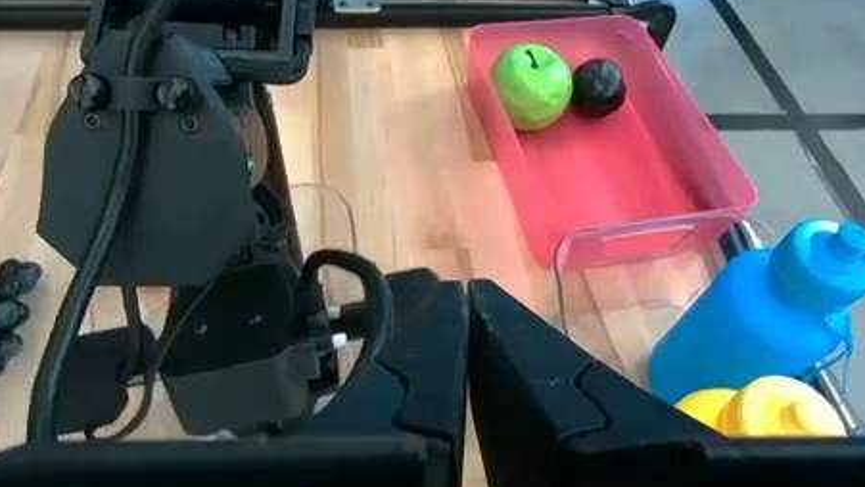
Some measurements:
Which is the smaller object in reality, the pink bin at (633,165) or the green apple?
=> green apple
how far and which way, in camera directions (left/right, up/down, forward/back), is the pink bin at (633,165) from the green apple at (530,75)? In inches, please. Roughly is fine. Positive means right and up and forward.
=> [4, -3, 1]
